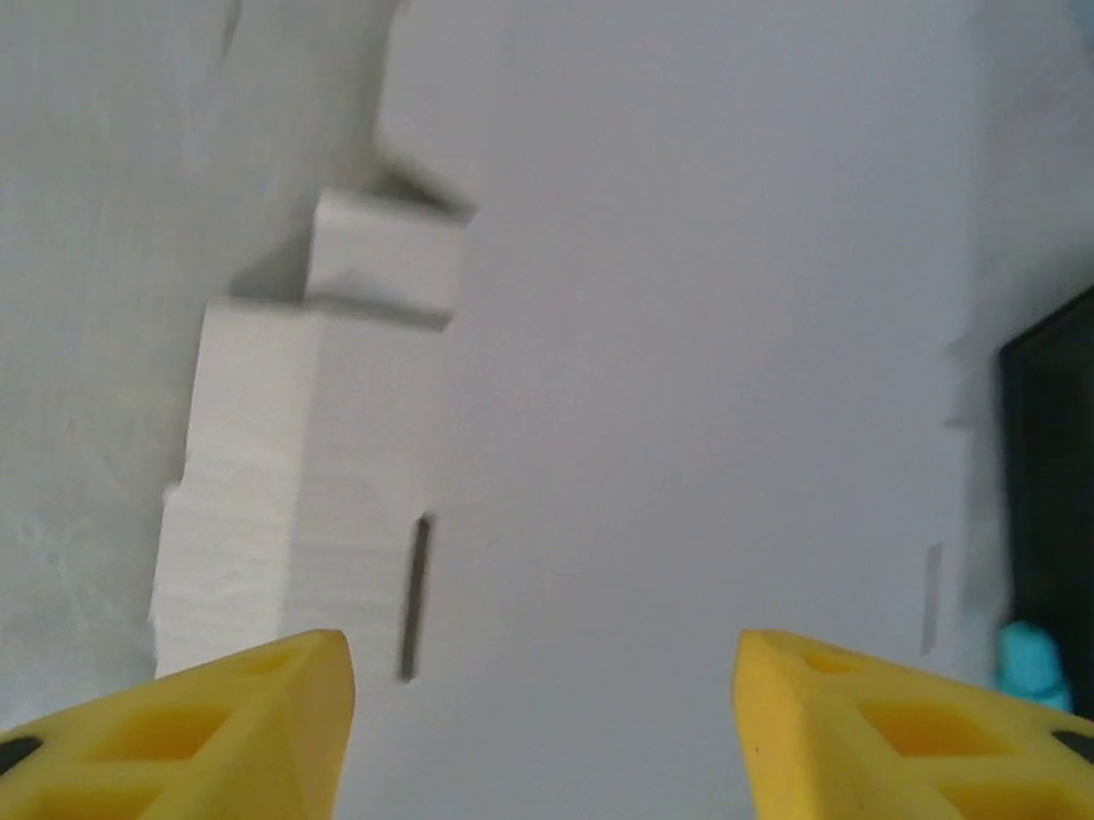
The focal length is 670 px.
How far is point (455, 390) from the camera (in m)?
0.193
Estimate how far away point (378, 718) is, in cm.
19.7
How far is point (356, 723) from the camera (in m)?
0.194
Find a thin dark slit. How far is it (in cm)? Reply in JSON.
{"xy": [423, 530], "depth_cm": 19.5}
